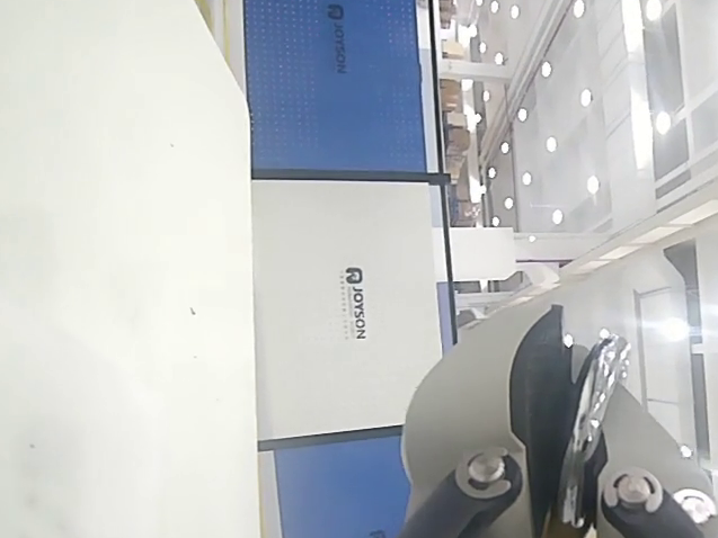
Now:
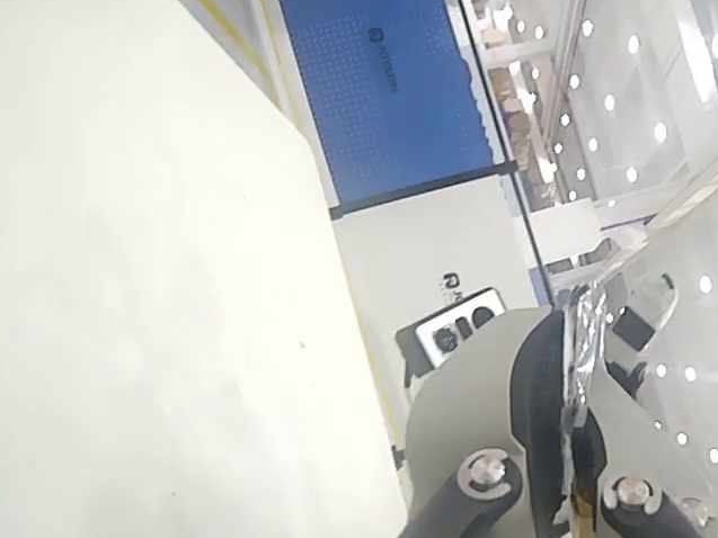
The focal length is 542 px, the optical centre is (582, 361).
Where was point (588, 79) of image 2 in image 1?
[536, 116]
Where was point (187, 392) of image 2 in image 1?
[69, 337]
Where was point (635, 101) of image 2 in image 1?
[575, 150]
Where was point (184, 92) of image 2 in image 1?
[141, 24]
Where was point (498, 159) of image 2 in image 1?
[432, 168]
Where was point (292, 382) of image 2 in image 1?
[176, 348]
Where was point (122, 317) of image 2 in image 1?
[22, 244]
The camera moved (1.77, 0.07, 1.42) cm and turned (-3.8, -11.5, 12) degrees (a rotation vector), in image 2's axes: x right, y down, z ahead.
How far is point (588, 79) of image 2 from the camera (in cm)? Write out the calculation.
Same point in image 1: (536, 116)
Lens distortion: small
Corrected for the turn = (536, 116) rotated by (3.8, 11.5, -12) degrees = (589, 77)
Shift in y = 77 - 79 = -2 px, too small to triangulate
Depth ≈ 649.5 cm
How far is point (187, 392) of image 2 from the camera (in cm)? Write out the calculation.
Same point in image 1: (69, 337)
Lens distortion: too large to triangulate
Depth ≈ 29.4 cm
